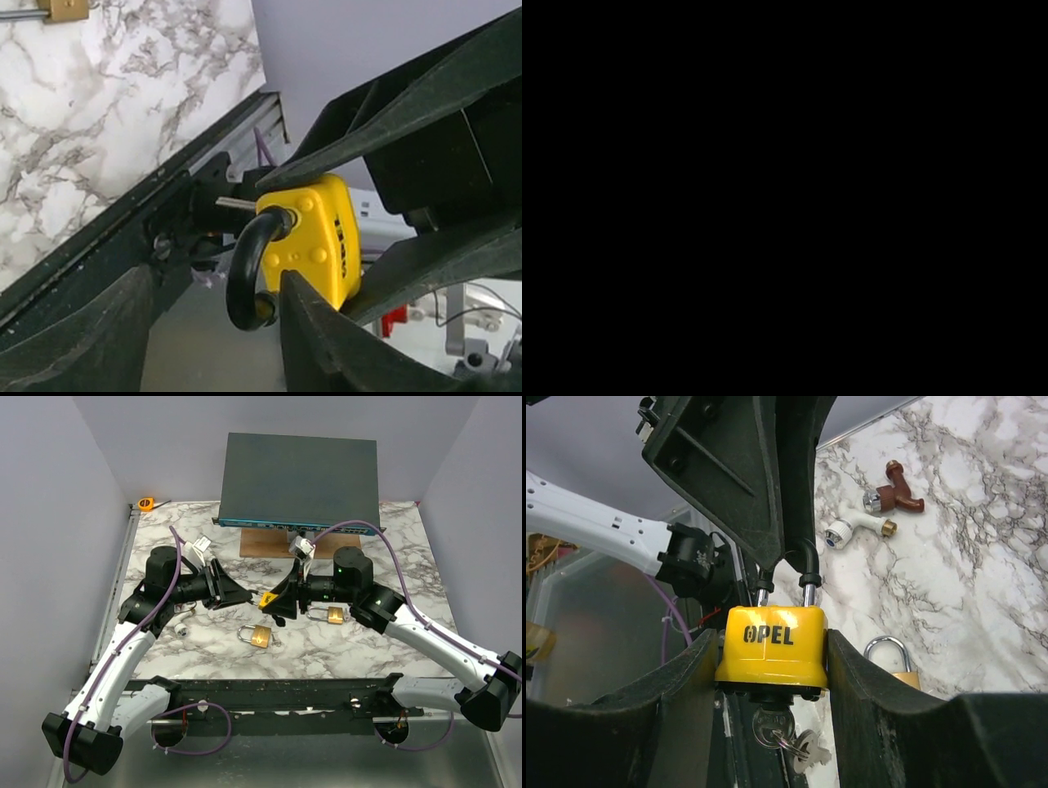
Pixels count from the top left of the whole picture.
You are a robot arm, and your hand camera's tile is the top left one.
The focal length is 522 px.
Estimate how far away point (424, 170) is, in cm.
22.3
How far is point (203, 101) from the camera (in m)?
0.669
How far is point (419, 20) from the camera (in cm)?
72.2
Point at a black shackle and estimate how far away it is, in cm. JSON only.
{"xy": [251, 275], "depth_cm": 13.5}
